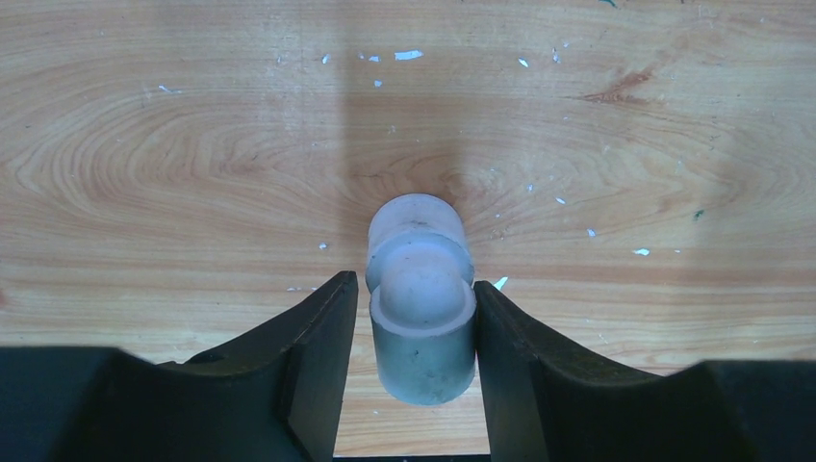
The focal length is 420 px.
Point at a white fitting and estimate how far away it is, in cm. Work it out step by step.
Pixel: (420, 265)
Opposite edges: (370, 303), (474, 296)
Size in pixels = sqrt((474 - 370)^2 + (303 - 296)^2) = 104 px
True size ≈ 3.0 cm
Depth = focal length * true size / size in pixels = 420 * 3.0 / 104 = 12.1 cm
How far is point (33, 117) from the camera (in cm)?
13.6
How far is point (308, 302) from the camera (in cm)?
11.3
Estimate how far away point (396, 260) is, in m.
0.122
